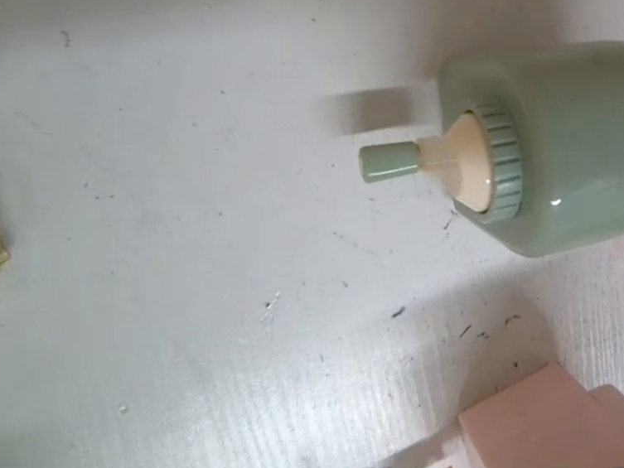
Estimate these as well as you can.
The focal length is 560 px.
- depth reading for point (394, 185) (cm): 21.2
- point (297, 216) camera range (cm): 21.2
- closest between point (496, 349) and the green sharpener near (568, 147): green sharpener near (568, 147)
